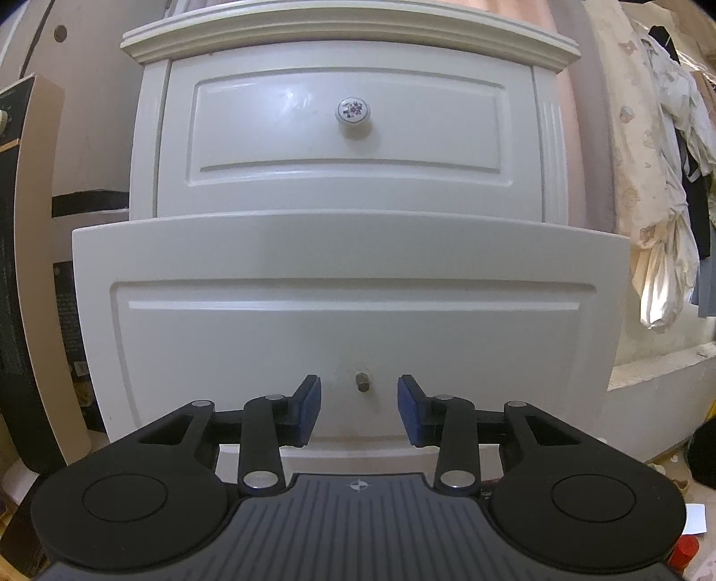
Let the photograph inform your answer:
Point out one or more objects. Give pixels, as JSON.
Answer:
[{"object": "bottom drawer", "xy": [349, 322]}, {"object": "nightstand", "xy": [354, 188]}]

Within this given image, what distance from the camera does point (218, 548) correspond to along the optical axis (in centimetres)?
4.0

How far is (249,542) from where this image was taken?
4.2cm
